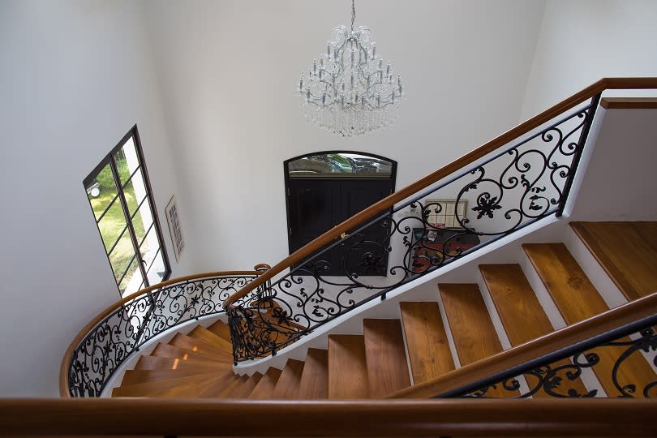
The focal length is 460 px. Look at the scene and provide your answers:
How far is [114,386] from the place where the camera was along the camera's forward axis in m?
4.84

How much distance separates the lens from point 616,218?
3.09 m

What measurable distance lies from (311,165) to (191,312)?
9.95ft

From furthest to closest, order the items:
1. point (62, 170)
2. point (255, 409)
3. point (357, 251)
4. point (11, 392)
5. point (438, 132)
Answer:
point (357, 251) → point (438, 132) → point (62, 170) → point (11, 392) → point (255, 409)

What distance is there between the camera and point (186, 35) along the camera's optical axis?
20.5 ft

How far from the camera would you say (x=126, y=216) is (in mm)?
5457

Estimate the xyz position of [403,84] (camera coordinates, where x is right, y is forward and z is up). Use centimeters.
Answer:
(108, 656, 192)

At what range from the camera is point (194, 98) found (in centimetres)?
672

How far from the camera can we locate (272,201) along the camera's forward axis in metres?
7.61

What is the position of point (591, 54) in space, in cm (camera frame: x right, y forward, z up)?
(296, 514, 185)

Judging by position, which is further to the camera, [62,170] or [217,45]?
[217,45]

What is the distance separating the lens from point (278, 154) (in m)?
7.16

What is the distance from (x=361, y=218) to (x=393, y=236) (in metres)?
4.82

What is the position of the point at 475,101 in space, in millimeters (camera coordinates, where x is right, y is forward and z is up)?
(2154, 6695, 1715)

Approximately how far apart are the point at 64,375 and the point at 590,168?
418 centimetres

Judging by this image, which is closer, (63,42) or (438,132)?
(63,42)

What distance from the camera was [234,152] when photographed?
282 inches

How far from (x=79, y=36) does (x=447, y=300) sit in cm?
407

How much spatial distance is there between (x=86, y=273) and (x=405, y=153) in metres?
4.72

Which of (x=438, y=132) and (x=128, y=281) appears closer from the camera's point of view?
(x=128, y=281)

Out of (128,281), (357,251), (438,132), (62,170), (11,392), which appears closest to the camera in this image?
(11,392)

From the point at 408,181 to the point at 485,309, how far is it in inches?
173

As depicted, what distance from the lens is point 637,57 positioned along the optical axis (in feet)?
14.6
